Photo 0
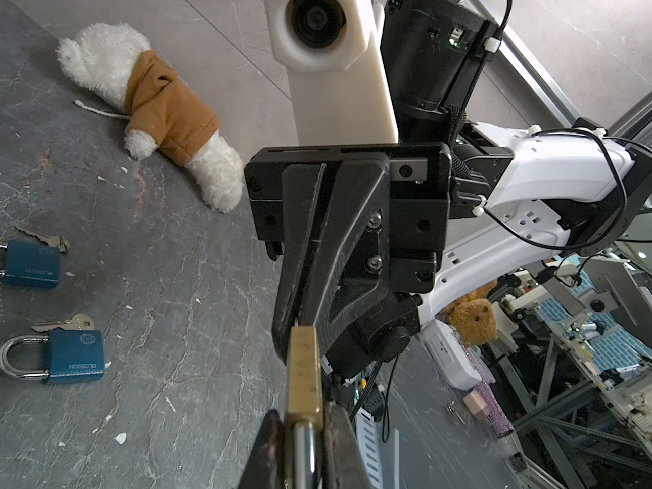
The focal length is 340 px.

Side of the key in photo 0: left.
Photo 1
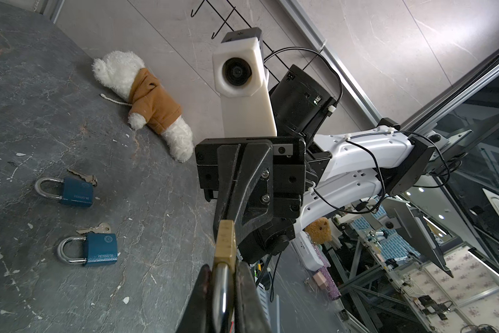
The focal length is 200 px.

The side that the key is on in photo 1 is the left.
